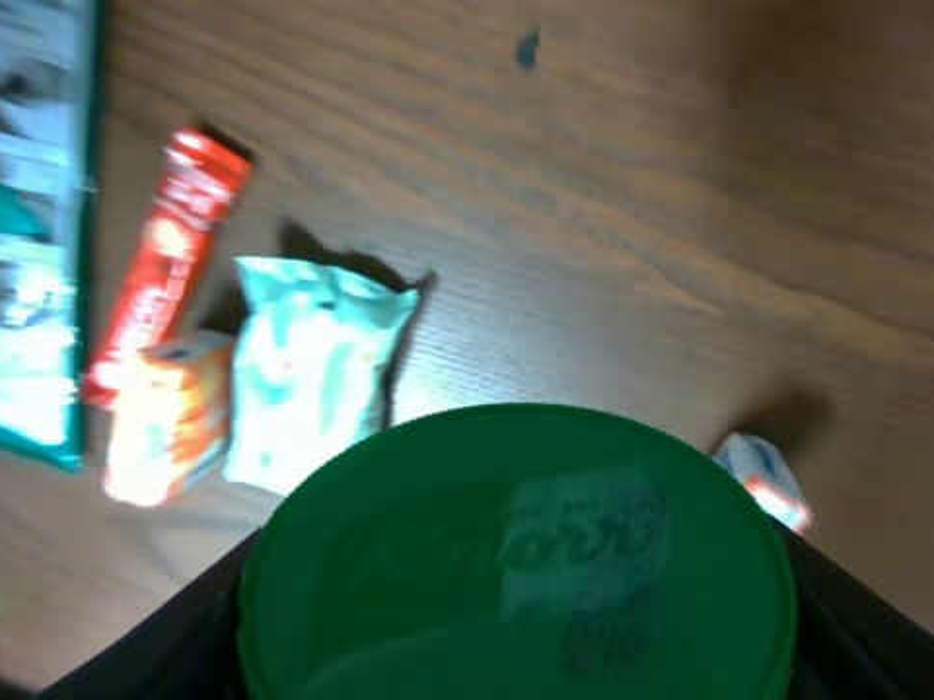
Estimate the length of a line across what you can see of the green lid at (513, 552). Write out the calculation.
True span ~ 6.5 cm
Edge pixels: (253, 552), (783, 552)
Span in pixels = 783 - 253 = 530 px
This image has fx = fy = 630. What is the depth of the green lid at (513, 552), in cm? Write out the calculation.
Distance = focal length * true span / span in pixels = 630 * 6.5 / 530 = 7.7 cm
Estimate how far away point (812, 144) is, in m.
0.254
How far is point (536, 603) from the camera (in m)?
0.070
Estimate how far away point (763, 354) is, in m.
0.280
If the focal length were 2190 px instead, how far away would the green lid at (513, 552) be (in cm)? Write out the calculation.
Distance = focal length * true span / span in pixels = 2190 * 6.5 / 530 = 26.9 cm
